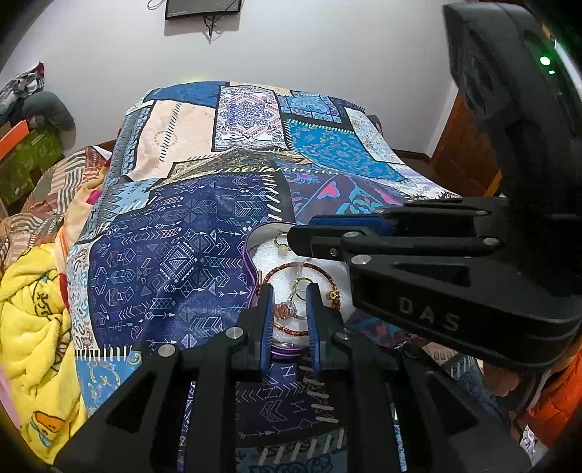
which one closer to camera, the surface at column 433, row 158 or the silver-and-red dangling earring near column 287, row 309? the silver-and-red dangling earring near column 287, row 309
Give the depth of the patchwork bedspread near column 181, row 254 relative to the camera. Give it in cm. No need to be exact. 16cm
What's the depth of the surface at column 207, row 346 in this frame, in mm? 69mm
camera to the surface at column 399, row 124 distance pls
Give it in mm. 1591mm
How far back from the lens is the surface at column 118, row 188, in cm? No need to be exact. 24cm
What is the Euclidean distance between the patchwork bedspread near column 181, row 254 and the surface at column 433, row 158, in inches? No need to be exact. 93in
